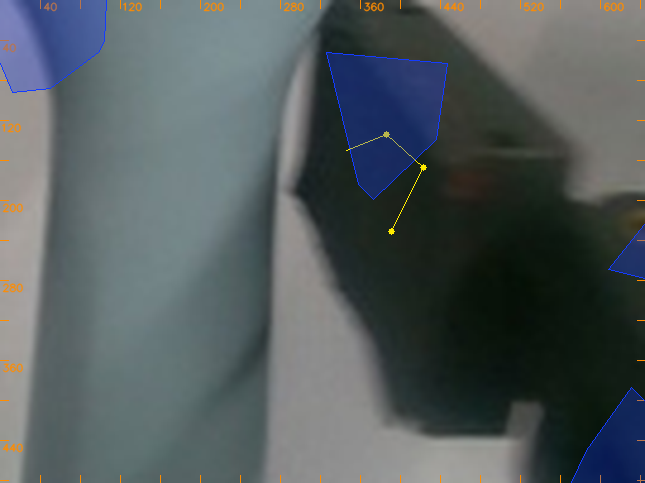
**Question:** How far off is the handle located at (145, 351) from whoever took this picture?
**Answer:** Depth: 9.8 cm.

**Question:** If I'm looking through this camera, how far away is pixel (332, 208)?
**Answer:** I'd estimate 10.6 cm.

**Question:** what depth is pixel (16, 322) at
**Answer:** Approximately 15.5 cm.

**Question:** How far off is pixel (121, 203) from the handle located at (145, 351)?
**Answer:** I get 1.4 cm.

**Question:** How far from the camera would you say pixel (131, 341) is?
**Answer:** About 9.7 cm.

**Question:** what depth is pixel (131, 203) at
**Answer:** It's 9.4 cm away.

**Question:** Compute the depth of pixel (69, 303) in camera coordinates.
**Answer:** Its depth is about 9.7 cm.

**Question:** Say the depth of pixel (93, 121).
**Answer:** I'd estimate 9.3 cm.

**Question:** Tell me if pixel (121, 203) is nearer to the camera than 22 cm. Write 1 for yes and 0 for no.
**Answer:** 1

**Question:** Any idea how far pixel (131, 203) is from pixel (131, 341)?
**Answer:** 1.3 cm

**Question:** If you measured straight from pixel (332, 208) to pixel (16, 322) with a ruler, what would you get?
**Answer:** Best guess: 7.0 cm.

